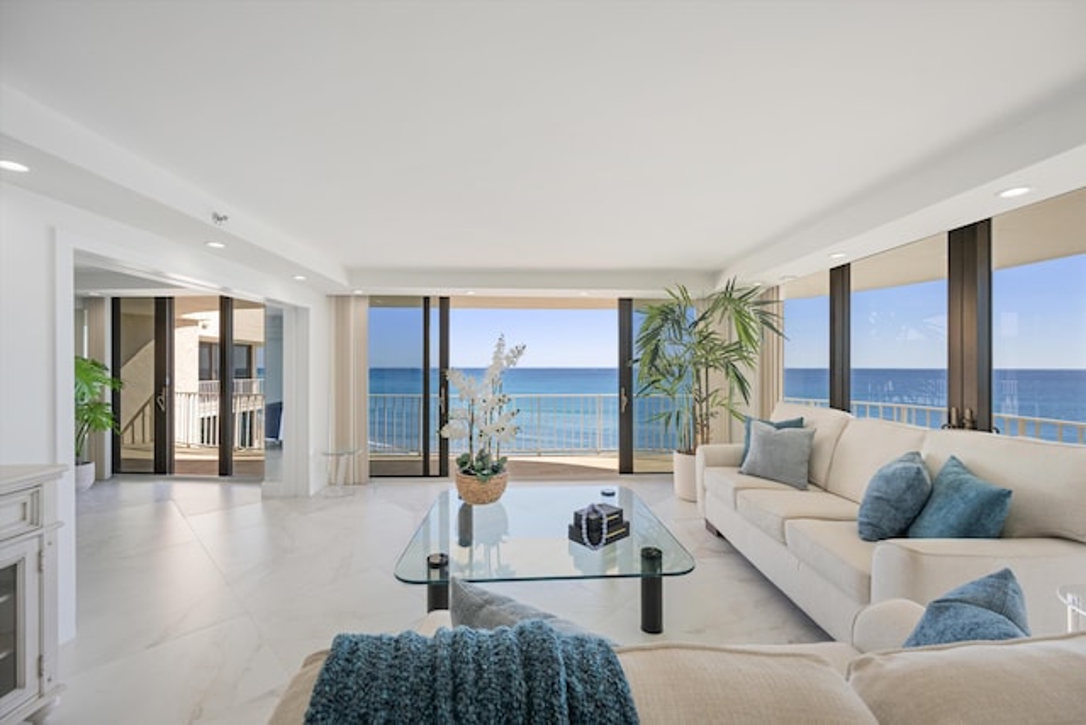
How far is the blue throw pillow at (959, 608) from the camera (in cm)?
103.9
